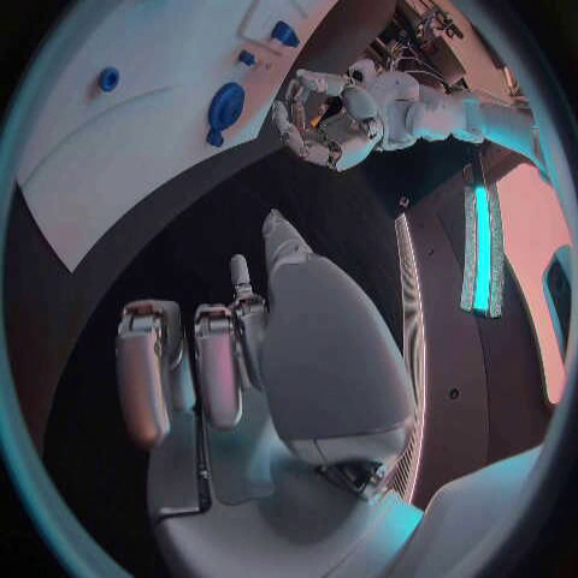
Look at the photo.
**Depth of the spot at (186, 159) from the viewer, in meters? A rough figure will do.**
About 0.17 meters.

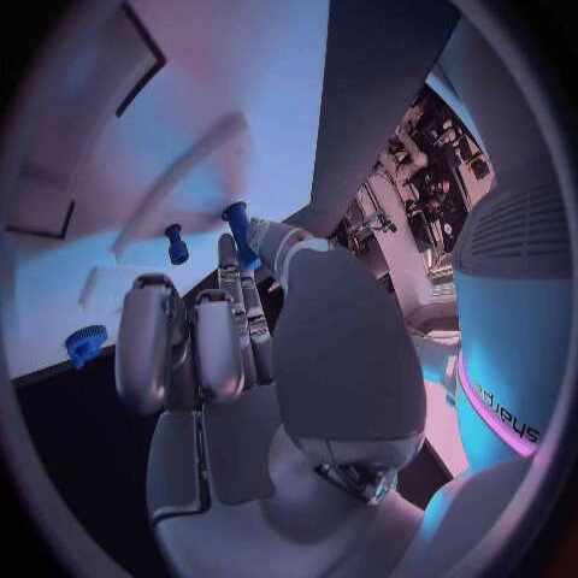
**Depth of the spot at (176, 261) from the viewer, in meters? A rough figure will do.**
About 0.09 meters.

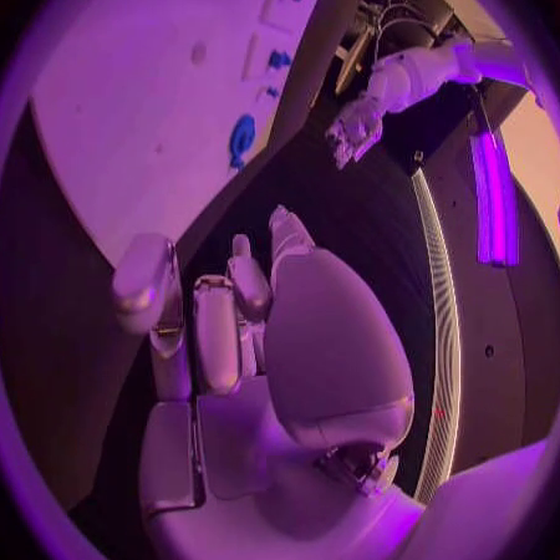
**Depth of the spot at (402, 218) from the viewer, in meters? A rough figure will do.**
About 1.57 meters.

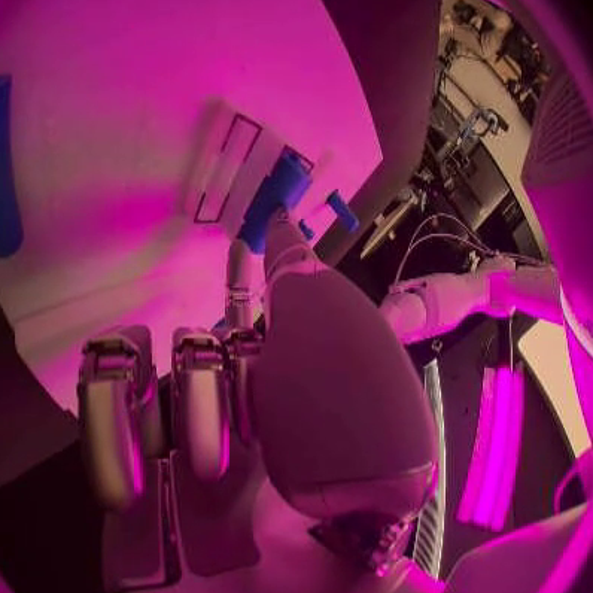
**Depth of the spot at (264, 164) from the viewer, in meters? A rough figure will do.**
About 0.11 meters.

